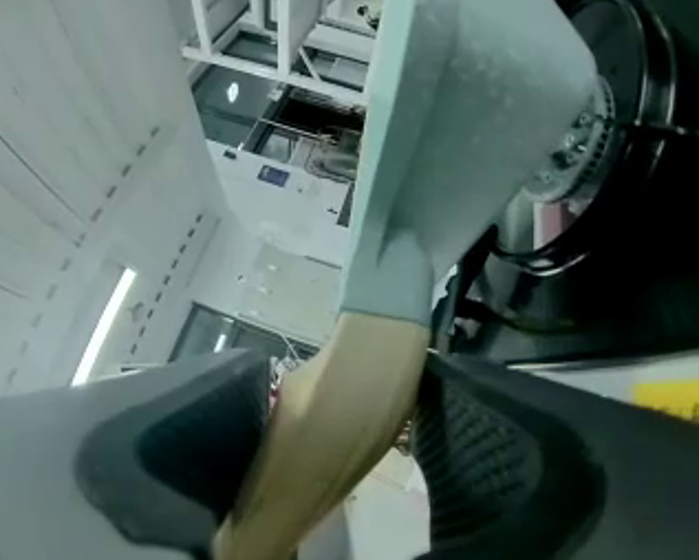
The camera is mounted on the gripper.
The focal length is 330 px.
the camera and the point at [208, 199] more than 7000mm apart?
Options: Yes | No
No
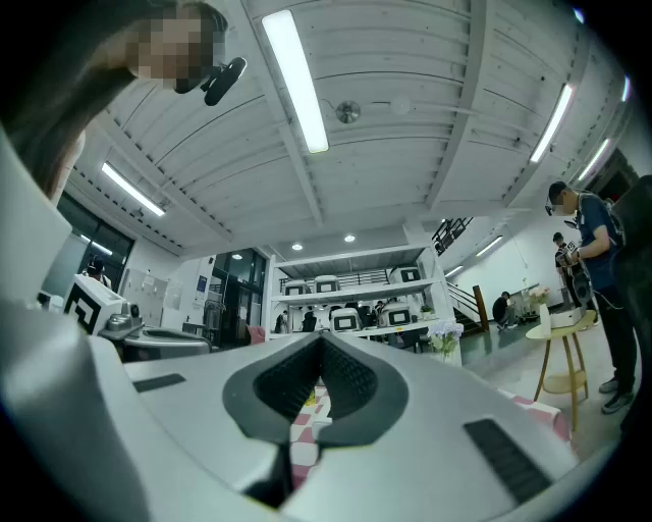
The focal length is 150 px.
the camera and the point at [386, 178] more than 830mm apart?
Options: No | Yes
Yes
